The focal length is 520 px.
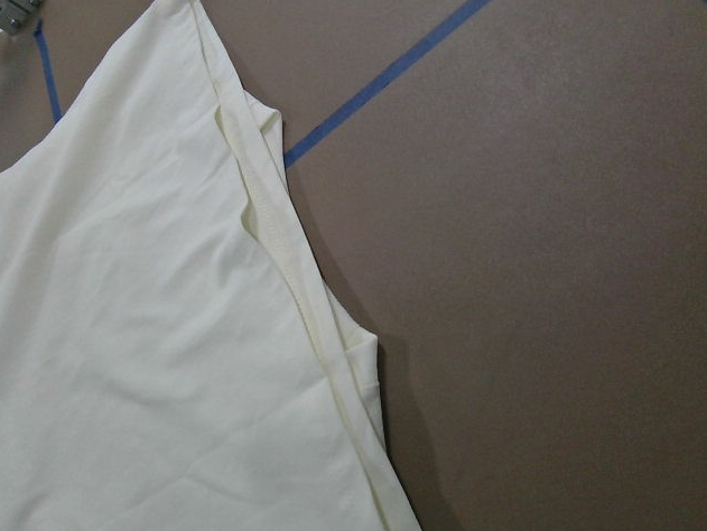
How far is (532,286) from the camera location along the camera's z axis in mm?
233

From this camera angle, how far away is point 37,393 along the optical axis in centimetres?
37.0

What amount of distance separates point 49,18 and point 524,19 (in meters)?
0.493

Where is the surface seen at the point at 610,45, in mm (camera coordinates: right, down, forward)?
(121, -104, 244)

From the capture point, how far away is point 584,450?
0.207 m

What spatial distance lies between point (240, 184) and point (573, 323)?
8.36 inches

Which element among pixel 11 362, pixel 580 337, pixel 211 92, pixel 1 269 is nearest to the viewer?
pixel 580 337

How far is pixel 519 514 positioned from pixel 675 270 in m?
0.118

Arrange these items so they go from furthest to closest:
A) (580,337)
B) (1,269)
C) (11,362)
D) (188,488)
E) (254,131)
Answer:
1. (1,269)
2. (11,362)
3. (254,131)
4. (188,488)
5. (580,337)

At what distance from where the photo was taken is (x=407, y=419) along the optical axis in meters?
0.246

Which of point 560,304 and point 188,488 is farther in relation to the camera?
point 188,488

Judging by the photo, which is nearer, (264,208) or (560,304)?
(560,304)

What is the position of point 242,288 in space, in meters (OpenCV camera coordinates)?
(-0.066, 0.014, 0.307)

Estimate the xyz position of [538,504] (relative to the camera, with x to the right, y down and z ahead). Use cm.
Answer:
(7.5, 9.7, 21.0)

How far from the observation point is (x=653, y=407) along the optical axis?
0.655 feet

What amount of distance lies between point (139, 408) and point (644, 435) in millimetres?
277

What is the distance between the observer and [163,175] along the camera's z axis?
379mm

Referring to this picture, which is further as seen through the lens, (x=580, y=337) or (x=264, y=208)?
(x=264, y=208)

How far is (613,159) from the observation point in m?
0.230

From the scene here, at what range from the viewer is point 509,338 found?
232mm

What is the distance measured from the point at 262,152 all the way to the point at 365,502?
21.4 cm

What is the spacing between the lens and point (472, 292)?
246mm

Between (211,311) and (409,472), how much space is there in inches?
5.98
